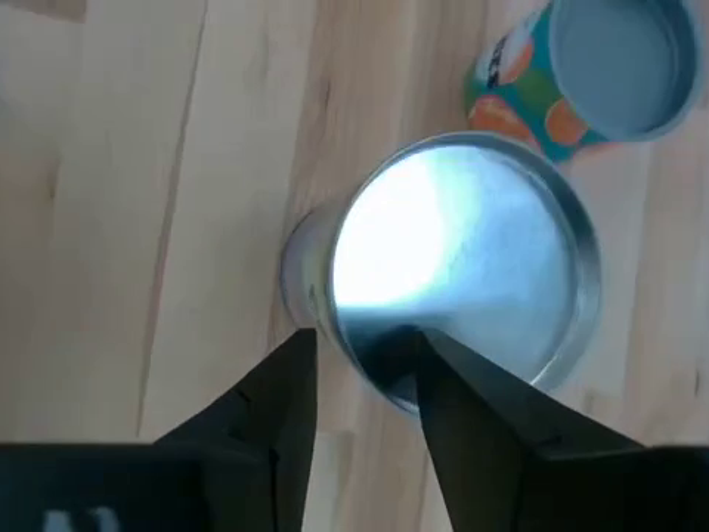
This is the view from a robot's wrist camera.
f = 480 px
Q: Looking through the wrist camera, do I go up or down to face the can at pixel [587, 82] head-on?
A: up
Q: Identify whether the can at pixel [587, 82] is left or right of the gripper in the image.
A: right
Q: how much further does the gripper need to advance to be level with the can at pixel [587, 82]
Roughly is fine.
A: 82 mm
